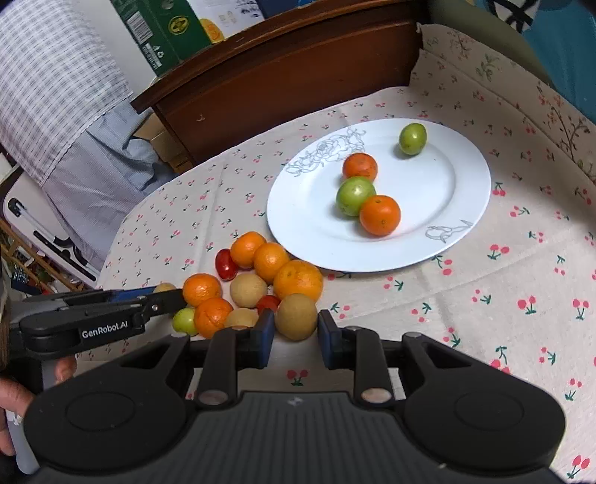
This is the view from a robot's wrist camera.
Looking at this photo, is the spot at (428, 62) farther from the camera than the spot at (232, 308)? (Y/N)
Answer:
Y.
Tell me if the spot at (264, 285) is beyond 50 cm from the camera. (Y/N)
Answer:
N.
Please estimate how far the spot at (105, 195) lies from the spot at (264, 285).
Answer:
Around 59.5 cm.
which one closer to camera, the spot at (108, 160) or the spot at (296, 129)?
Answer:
The spot at (296, 129) is closest.
